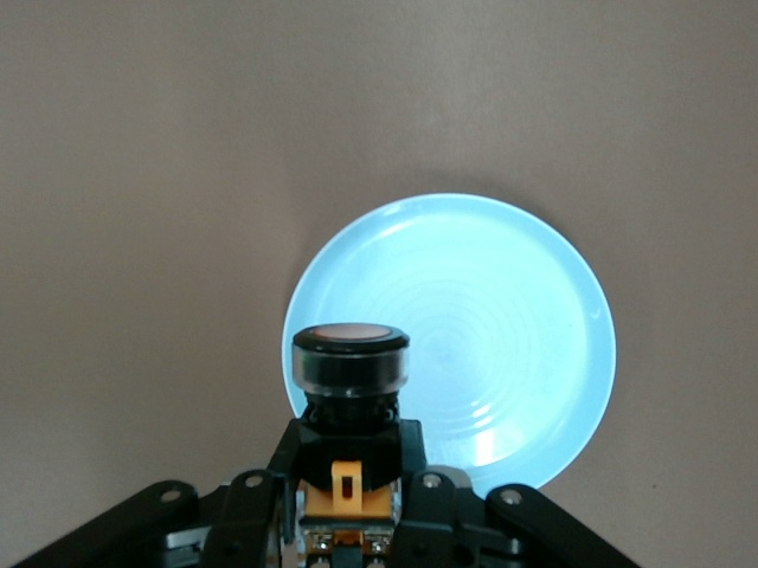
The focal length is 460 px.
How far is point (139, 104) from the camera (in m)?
0.265
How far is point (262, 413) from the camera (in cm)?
29.1
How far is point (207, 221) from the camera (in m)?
0.273
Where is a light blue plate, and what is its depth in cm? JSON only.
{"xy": [499, 302], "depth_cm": 26.5}
